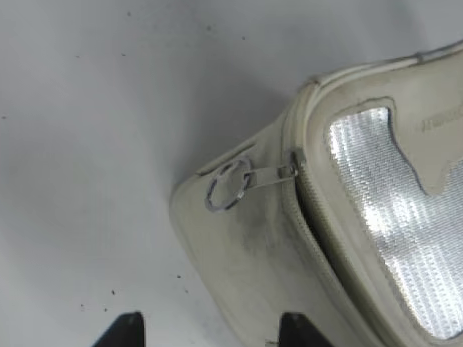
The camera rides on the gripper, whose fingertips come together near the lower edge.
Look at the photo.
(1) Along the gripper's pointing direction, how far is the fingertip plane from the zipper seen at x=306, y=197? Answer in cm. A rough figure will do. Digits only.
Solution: 9
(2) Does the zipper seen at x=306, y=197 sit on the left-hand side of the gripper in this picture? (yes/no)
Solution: No.
